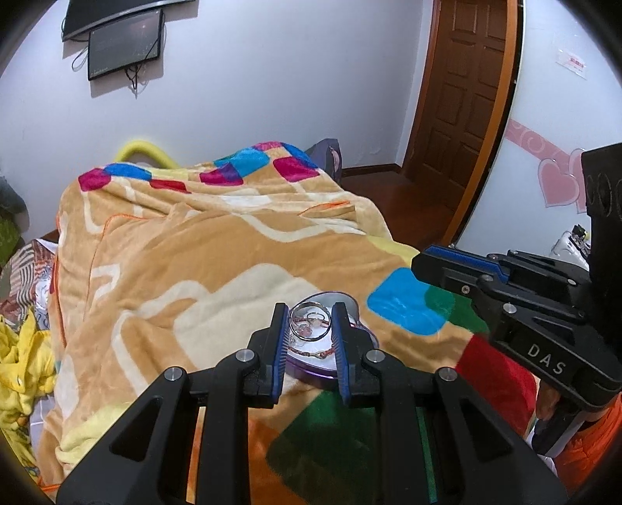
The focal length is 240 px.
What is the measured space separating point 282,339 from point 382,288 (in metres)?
0.228

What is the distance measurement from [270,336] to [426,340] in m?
0.211

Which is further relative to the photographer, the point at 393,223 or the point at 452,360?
the point at 393,223

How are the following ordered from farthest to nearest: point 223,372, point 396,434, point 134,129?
point 134,129, point 223,372, point 396,434

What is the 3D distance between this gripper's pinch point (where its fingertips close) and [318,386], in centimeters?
10.8

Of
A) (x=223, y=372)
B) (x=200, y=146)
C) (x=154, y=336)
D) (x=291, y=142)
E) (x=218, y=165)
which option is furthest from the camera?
(x=291, y=142)

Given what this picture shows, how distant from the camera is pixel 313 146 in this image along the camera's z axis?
4.650ft

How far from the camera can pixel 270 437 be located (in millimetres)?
152

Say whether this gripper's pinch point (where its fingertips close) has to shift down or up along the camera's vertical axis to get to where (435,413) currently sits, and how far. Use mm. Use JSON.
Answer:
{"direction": "down", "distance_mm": 17}

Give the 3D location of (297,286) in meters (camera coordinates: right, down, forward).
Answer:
(-0.016, 0.044, 0.292)

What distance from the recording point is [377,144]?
183.0cm

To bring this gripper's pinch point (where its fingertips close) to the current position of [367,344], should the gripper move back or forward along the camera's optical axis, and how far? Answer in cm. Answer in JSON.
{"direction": "back", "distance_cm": 4.2}

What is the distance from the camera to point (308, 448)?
14.6 centimetres

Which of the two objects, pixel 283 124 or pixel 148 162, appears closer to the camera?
pixel 148 162

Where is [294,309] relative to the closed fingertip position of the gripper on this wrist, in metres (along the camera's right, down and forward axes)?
(-0.016, 0.025, 0.105)

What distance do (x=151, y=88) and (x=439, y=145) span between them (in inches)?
79.25

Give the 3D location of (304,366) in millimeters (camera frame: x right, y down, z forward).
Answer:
(-6, 98, 184)

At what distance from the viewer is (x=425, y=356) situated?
21.4 centimetres

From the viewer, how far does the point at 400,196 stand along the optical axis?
1.766 m

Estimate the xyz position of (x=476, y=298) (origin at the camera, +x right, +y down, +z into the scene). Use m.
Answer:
(0.079, 0.023, 0.093)

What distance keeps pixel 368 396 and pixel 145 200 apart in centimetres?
54.6

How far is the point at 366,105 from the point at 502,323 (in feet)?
6.075

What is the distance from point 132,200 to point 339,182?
124.4 centimetres

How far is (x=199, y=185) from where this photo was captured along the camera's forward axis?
57.8 centimetres

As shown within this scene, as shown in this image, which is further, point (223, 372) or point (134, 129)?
point (134, 129)

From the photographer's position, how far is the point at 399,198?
68.57 inches

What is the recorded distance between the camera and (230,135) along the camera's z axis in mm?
1209
